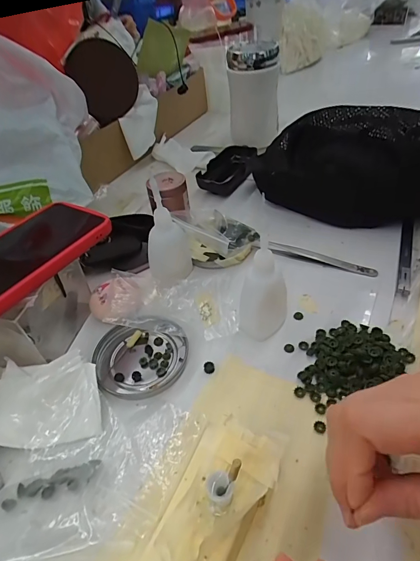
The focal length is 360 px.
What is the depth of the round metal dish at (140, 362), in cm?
31.0
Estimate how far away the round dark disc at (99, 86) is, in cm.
50.6
